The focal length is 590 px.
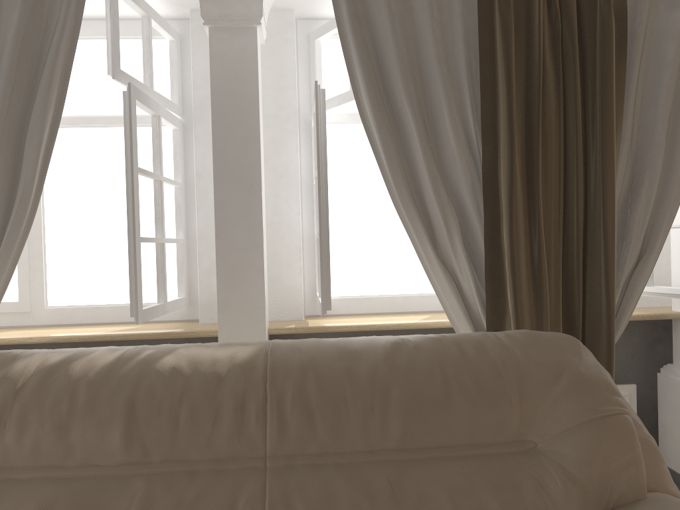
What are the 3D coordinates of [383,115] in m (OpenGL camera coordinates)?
(0.16, 0.50, -2.13)

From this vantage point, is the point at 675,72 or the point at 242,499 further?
the point at 675,72

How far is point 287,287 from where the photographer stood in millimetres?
2847

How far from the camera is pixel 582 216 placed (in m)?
2.14

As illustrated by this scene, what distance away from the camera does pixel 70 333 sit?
2601mm

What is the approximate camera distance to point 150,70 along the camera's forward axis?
256 centimetres

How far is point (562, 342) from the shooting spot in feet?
5.23

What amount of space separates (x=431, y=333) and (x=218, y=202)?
1.22 m

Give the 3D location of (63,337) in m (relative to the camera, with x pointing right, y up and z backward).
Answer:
(-1.19, -0.36, -2.54)

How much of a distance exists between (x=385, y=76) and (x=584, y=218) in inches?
35.4

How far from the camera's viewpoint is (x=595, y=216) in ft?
6.96

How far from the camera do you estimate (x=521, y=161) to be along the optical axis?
211cm

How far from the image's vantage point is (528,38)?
2116 mm

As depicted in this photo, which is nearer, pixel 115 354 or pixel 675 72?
pixel 115 354

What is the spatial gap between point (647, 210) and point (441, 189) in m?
0.78

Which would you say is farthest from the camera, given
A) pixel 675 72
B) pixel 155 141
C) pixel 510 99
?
pixel 155 141

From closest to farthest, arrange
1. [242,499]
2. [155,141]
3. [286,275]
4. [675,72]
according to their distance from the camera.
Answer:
[242,499] → [675,72] → [155,141] → [286,275]

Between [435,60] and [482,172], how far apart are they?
17.3 inches

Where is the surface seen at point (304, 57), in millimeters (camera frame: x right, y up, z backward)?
(-178, 990, -2950)

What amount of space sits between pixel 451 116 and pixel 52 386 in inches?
60.9

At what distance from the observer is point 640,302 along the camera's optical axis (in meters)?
2.97

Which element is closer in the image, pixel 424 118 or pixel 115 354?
pixel 115 354

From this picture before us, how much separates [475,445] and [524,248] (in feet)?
2.92
